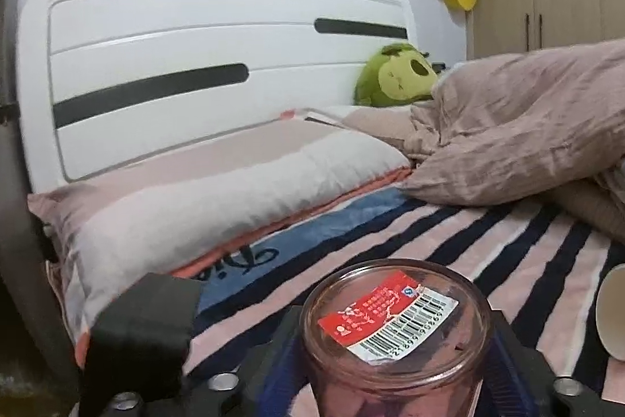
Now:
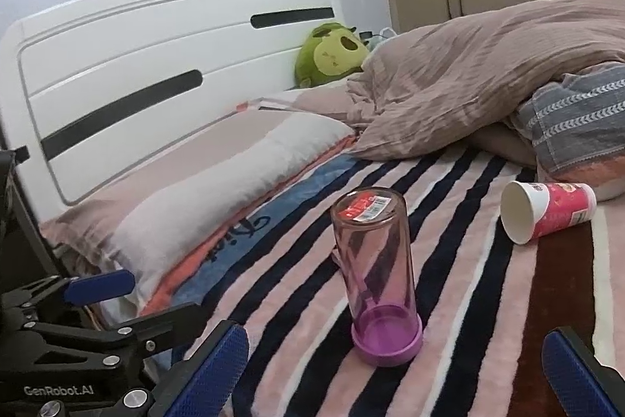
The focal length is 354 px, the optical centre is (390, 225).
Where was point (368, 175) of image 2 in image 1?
[419, 220]
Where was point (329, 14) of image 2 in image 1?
[402, 35]
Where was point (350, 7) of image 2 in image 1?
[425, 34]
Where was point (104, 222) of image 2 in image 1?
[80, 212]
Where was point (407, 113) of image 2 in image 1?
[479, 150]
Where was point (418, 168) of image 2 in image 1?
[483, 222]
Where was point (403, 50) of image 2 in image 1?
[481, 76]
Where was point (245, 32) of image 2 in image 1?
[306, 35]
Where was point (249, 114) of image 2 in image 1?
[291, 123]
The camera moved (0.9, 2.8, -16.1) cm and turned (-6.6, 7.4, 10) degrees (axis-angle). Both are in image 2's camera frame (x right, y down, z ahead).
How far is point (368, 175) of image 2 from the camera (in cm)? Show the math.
Match in image 1: (419, 220)
Lens distortion: small
Without the rotation = (419, 220) rotated by (6.6, -7.4, -10) degrees = (369, 178)
Parallax in y = 178 - 175 = 3 px, too small to triangulate
Estimated depth ≈ 69.0 cm
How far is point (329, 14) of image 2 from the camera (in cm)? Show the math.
Match in image 1: (402, 35)
Lens distortion: too large to triangulate
Estimated depth ≈ 138.3 cm
